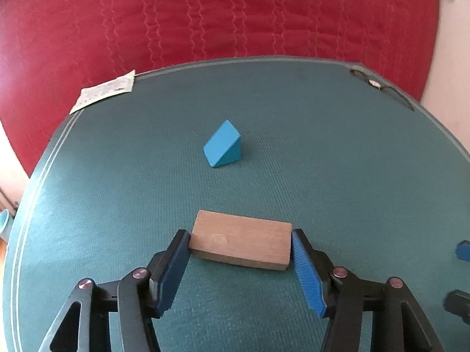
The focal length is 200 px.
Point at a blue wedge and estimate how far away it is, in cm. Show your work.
Position in the image: (223, 144)
Opposite edges: (217, 129), (228, 164)
Span in pixels = √((228 - 217)² + (164 - 129)²) = 37 px
True span ≈ 3.5 cm
Distance = focal length × true span / span in pixels = 200 × 3.5 / 37 = 18.9 cm
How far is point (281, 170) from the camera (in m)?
0.18
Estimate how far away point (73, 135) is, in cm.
22.8
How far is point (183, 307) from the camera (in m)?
0.10
